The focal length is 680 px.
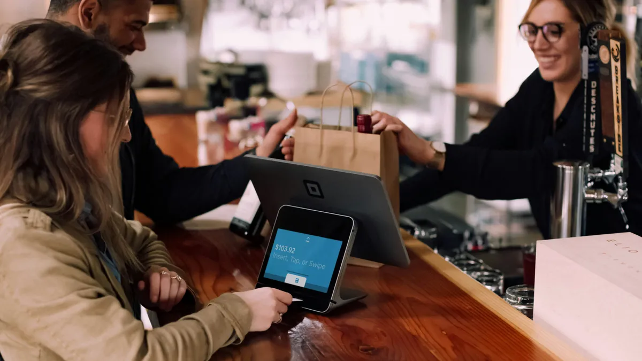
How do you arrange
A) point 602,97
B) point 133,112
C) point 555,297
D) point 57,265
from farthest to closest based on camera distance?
point 133,112 → point 602,97 → point 555,297 → point 57,265

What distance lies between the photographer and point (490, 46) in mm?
5277

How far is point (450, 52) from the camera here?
5820mm

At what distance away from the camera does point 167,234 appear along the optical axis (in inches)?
73.4

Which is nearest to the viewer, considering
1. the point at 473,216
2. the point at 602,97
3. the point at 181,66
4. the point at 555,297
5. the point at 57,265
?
the point at 57,265

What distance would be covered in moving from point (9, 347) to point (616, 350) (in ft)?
2.95

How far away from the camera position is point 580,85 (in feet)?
6.50

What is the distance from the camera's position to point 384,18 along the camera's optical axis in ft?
20.3

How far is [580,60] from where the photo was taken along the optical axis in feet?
5.74

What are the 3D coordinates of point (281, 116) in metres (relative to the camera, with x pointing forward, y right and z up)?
(4.26, -0.25, 0.40)

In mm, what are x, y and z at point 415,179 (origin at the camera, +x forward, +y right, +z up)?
(2314, 323, 2)

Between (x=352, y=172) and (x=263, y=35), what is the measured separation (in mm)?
5309

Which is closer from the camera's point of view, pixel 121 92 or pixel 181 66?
pixel 121 92

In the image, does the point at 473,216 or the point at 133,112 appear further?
the point at 473,216

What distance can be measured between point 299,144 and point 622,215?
0.98 m

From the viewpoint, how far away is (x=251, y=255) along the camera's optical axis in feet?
5.42

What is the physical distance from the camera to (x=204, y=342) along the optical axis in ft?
3.47

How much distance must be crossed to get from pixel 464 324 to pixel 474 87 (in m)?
4.27

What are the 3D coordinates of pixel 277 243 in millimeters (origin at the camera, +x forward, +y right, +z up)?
(1349, -86, -125)

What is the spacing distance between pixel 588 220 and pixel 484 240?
0.44 metres

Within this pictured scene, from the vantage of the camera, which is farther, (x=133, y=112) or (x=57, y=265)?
(x=133, y=112)

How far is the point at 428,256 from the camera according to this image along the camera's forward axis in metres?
1.62

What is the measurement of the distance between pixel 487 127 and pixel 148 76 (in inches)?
170
